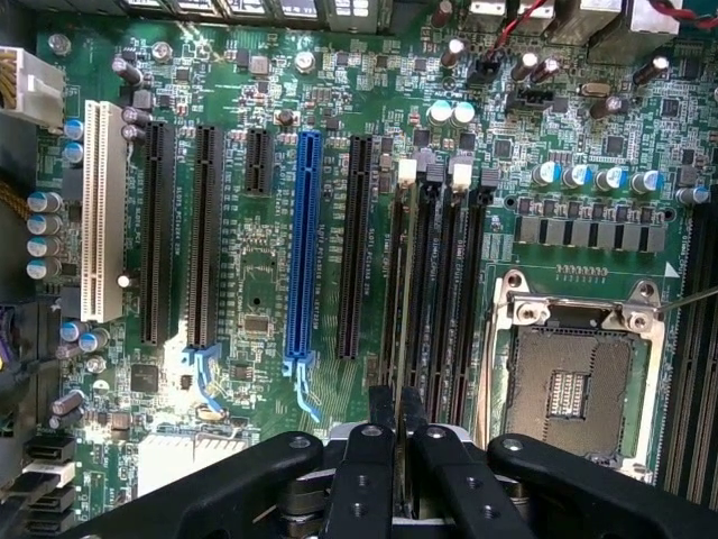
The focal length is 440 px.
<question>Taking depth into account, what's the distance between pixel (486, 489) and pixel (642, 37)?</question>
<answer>16.0 centimetres.</answer>
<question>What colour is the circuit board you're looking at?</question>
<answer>Green</answer>
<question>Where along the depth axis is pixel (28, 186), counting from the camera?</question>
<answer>17.9 centimetres.</answer>
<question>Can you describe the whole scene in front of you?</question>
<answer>I'm looking down at a computer motherboard crowded with small components, with a row of long expansion slots on the left and memory slots near the middle. An empty processor socket in a metal frame sits on the right, with more slots along the right edge. My black gripper fingers reach in from the bottom of the view.</answer>
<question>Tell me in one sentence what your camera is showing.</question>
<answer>My black gripper is held over a green computer motherboard with expansion slots, memory slots and an empty processor socket.</answer>
